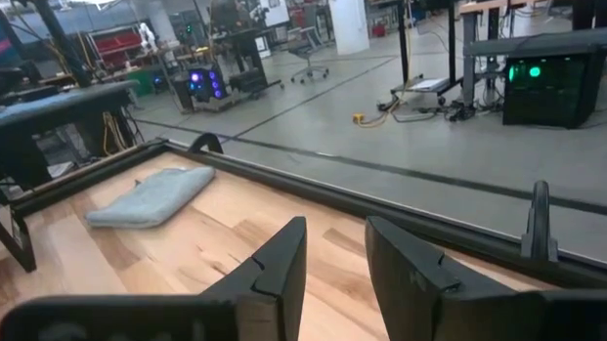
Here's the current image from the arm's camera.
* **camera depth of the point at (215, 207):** 0.468 m.
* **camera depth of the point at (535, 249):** 0.244 m.
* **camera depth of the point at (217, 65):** 4.773 m.
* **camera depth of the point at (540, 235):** 0.244 m.
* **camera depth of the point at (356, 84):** 4.335 m.
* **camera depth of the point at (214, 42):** 4.778 m.
